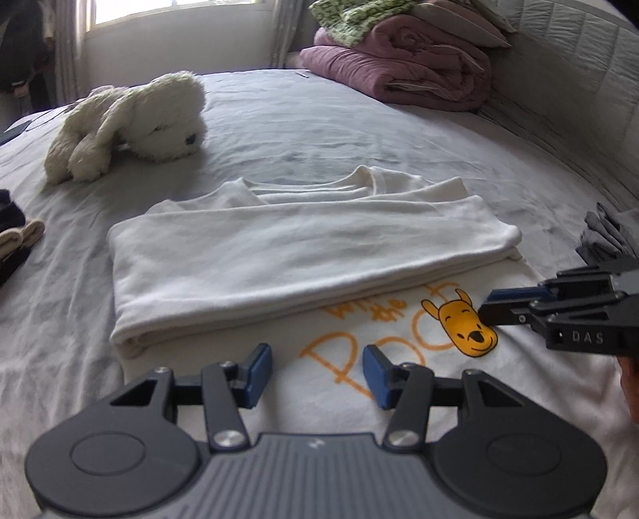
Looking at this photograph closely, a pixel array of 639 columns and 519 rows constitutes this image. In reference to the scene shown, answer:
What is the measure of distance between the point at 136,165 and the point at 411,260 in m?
0.347

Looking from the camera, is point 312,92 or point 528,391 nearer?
point 528,391

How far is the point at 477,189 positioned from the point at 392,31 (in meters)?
0.636

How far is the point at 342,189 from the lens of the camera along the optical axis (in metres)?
0.301

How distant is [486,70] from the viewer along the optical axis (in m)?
0.716

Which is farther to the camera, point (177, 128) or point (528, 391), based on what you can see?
point (177, 128)

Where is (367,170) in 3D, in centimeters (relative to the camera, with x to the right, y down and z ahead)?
(5.6, -12.1, 30.8)

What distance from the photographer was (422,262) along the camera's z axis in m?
0.210

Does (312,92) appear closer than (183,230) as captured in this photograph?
No

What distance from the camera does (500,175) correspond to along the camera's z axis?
0.420m

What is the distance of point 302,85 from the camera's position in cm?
79.3

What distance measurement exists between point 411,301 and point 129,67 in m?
2.416

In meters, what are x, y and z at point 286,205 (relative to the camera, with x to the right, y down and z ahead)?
(-0.025, -0.064, 0.245)

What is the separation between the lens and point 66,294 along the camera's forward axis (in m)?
0.167

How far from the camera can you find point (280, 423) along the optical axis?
132 mm

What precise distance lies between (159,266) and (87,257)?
3.66 inches

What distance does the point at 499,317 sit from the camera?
0.576 feet

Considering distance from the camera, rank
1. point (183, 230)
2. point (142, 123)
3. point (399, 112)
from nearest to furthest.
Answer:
point (183, 230) < point (142, 123) < point (399, 112)

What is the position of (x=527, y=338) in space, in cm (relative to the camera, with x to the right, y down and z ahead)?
(15.9, 4.3, 18.0)

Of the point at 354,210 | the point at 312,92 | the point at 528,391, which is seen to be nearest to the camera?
the point at 528,391

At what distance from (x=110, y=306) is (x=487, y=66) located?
1192 millimetres

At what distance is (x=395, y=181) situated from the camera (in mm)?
307

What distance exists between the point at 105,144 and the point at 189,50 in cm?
202.9
